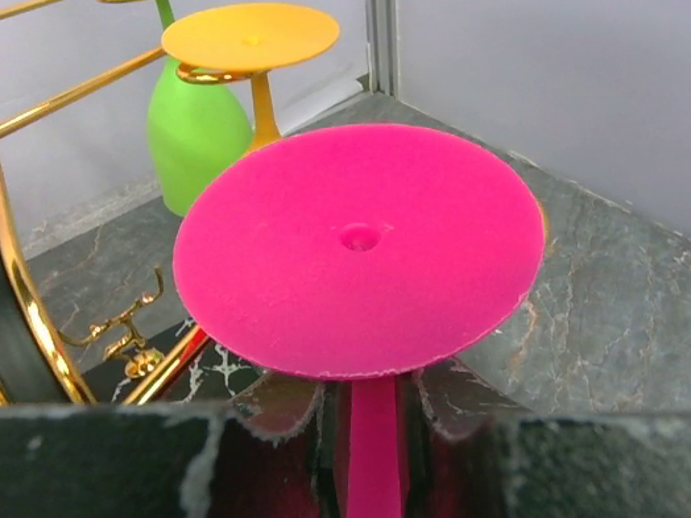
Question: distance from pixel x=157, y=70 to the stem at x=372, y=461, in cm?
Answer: 55.0

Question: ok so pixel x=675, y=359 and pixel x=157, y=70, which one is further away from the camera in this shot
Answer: pixel x=157, y=70

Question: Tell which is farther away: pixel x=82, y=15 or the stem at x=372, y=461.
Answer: pixel x=82, y=15

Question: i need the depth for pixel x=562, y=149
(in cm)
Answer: 60.9

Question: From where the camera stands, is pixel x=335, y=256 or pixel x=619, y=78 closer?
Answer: pixel x=335, y=256

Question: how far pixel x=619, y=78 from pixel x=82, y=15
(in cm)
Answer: 53.2

